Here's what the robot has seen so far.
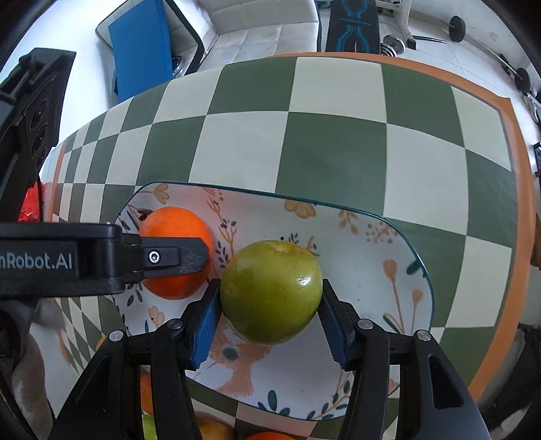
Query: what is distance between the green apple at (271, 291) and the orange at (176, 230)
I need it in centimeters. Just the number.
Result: 6.8
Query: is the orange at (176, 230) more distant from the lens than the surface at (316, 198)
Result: No
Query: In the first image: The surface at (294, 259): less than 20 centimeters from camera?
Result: Yes
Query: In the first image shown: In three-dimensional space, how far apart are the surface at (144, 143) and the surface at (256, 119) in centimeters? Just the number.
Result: 13.4
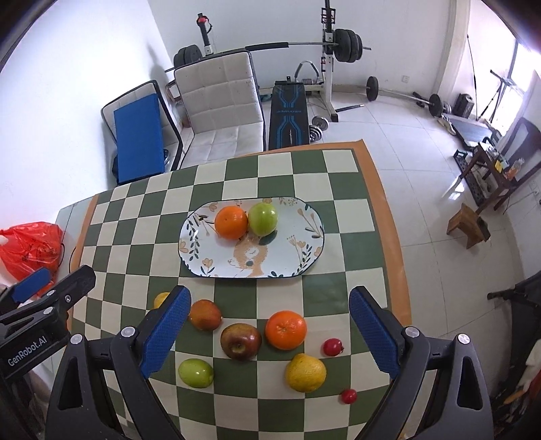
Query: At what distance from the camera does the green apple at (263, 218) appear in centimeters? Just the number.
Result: 34.6
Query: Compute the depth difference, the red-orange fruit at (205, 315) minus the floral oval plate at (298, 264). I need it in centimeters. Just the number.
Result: -5.2
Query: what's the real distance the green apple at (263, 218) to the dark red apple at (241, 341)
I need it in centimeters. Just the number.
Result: 19.6
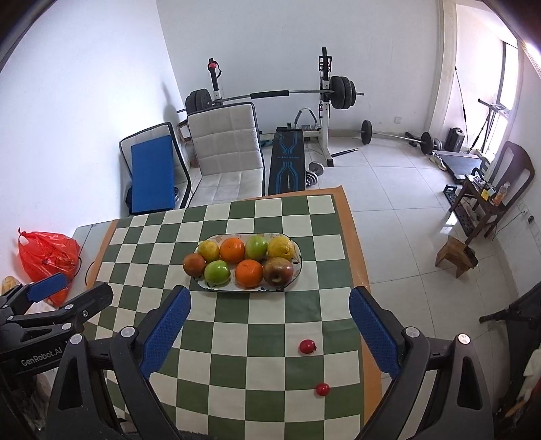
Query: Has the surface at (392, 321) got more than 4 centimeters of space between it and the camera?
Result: Yes
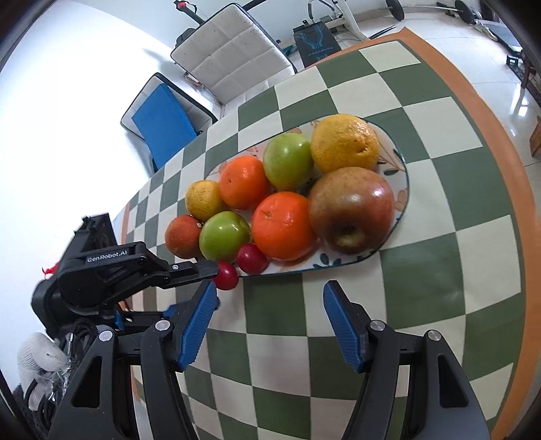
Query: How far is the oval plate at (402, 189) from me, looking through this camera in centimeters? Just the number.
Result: 14.0
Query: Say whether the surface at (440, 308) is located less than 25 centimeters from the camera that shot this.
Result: Yes
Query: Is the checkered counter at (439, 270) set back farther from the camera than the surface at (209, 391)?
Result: No
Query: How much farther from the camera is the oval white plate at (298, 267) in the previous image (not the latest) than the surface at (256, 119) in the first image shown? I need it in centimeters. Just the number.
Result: 29.9
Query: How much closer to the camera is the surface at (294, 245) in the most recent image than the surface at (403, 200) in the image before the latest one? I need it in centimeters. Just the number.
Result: 130.4
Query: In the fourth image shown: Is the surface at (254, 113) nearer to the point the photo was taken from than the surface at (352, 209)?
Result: No
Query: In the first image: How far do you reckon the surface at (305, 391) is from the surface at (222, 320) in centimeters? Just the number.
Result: 8.5
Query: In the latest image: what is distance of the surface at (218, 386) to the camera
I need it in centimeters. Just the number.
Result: 22.9
